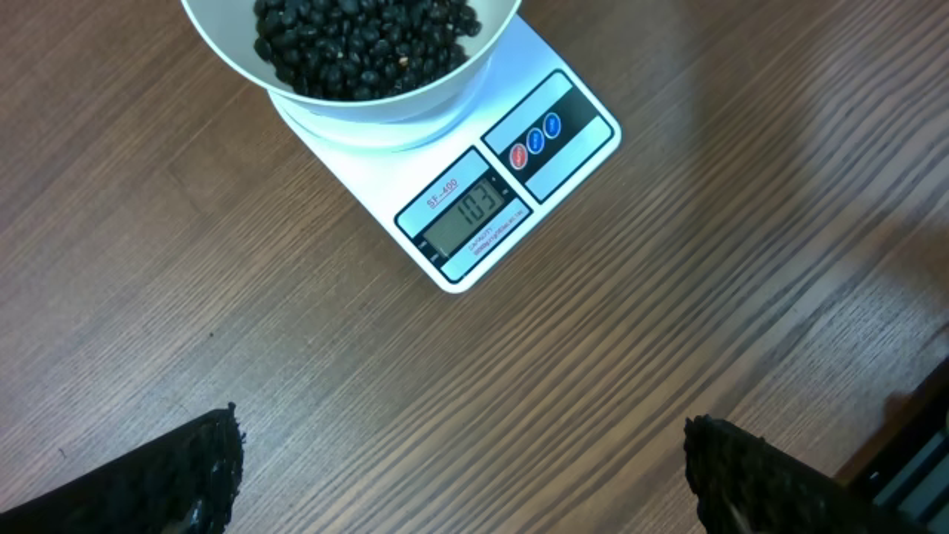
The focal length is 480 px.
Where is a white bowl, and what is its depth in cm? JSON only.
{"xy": [226, 31], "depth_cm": 23.2}
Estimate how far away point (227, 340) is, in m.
0.303
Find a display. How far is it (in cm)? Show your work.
Pixel: (479, 202)
Edge pixels: (433, 247), (494, 189)
Size in the image = √((494 − 433)² + (247 − 189)²) = 84 px
Actual size ≈ 5.2 cm
Depth = focal length × actual size / size in the image = 480 × 5.2 / 84 = 29.7 cm
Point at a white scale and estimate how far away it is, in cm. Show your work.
Pixel: (460, 175)
Edge pixels: (360, 200), (537, 36)
Size in the image = √((537 − 360)² + (200 − 36)²) = 241 px
Actual size ≈ 15.0 cm
Depth = focal length × actual size / size in the image = 480 × 15.0 / 241 = 29.9 cm
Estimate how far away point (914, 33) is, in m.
0.328
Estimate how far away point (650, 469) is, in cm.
30.5
